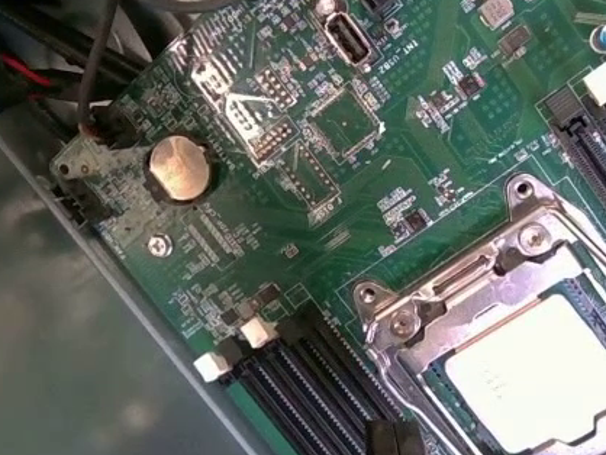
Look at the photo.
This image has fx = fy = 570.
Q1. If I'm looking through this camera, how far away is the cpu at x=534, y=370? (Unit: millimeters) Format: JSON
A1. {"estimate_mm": 161}

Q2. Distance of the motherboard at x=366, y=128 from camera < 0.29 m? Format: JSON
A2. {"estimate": true}

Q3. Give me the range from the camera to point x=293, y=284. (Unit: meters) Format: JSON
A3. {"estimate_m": 0.184}

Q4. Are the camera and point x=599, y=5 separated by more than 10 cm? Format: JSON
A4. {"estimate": true}

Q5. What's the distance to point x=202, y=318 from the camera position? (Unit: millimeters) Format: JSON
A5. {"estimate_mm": 195}

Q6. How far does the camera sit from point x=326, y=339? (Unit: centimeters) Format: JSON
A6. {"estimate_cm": 17.9}

